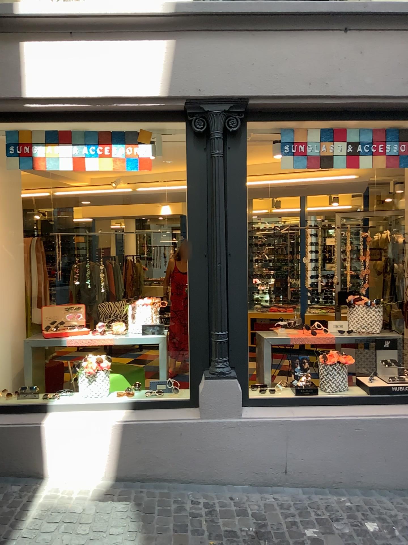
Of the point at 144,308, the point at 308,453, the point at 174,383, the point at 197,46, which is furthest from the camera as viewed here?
the point at 144,308

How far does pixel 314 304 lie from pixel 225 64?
2208 millimetres

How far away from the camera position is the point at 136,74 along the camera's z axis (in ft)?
10.4

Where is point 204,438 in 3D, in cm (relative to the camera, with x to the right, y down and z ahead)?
(-1, 123, 333)

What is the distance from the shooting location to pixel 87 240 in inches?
158

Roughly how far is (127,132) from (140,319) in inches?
62.1

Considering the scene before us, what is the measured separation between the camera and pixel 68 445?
3.29m

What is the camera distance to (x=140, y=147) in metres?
3.37

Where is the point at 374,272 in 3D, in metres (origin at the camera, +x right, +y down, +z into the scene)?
(1.51, 0.01, 4.04)

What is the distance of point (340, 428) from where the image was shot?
3.36m

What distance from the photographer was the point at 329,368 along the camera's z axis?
3645mm

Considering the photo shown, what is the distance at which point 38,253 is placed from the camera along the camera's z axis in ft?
13.9

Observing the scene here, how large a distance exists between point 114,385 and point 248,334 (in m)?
1.16

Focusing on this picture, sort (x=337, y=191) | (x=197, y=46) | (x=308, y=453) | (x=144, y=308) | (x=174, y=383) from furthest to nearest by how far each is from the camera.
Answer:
(x=337, y=191) > (x=144, y=308) > (x=174, y=383) > (x=308, y=453) > (x=197, y=46)

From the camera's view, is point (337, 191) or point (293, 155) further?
point (337, 191)

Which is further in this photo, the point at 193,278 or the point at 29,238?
the point at 29,238

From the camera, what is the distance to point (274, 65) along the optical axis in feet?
10.4

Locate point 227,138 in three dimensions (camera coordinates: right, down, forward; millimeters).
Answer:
(165, -967, 3312)

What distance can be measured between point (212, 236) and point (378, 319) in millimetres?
1765

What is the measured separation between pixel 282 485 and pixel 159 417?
40.9 inches

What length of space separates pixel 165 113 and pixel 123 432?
233cm

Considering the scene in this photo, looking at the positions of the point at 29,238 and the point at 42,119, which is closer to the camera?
the point at 42,119

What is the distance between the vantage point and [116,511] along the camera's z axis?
2.94 m
